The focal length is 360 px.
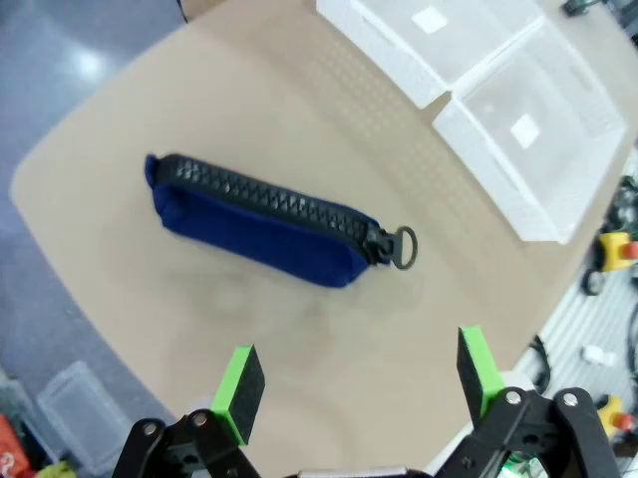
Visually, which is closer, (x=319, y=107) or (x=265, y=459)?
(x=265, y=459)

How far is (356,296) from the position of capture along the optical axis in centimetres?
37.2

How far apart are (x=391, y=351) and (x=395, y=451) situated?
0.405 ft

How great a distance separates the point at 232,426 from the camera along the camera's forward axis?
10.3 centimetres

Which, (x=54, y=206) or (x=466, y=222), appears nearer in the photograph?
(x=54, y=206)

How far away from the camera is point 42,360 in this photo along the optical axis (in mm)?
1061

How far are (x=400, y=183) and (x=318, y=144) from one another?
0.329 ft

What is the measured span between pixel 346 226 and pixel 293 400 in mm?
195

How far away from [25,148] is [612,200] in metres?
1.999

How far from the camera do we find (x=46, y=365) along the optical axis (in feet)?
3.485

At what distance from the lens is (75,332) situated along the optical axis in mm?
1106

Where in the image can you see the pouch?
(258, 225)

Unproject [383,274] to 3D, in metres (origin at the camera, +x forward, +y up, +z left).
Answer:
(0.380, -0.031, -0.067)

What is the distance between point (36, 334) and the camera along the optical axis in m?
1.069

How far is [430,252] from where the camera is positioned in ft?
1.287

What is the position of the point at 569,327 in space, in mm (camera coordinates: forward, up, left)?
(589, -164, -498)

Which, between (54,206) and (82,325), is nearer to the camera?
(54,206)

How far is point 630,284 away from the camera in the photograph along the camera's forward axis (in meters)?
0.639
